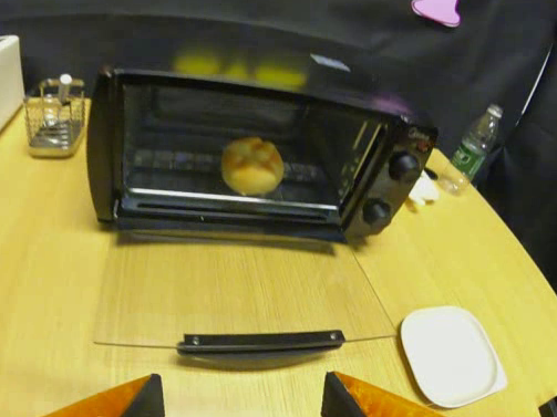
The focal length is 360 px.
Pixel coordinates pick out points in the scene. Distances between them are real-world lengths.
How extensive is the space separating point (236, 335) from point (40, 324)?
178 millimetres

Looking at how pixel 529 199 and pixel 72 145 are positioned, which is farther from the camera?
pixel 529 199

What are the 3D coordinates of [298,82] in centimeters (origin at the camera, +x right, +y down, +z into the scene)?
(2.0, -13.2, 30.8)

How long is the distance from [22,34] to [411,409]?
877 mm

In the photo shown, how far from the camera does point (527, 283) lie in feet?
1.545

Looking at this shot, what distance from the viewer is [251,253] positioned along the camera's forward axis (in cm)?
38.6

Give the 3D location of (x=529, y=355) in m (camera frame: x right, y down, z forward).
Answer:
(0.343, 0.212, 0.346)

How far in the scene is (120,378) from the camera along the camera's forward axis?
0.763 feet

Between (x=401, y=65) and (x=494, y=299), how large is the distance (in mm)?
663

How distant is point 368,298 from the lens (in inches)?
14.68

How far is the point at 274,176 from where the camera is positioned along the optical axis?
0.380 meters

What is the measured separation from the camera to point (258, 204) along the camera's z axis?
1.271 feet

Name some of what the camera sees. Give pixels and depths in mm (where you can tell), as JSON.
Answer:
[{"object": "wire holder", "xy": [55, 117]}, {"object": "oven", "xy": [257, 148], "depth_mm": 363}, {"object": "bottle", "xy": [473, 148], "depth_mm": 579}]

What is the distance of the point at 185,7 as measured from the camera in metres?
0.613

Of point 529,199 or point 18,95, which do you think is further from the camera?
point 529,199

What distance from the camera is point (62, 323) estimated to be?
255mm

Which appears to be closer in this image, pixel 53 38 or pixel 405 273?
pixel 405 273

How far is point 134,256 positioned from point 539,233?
111.3 centimetres
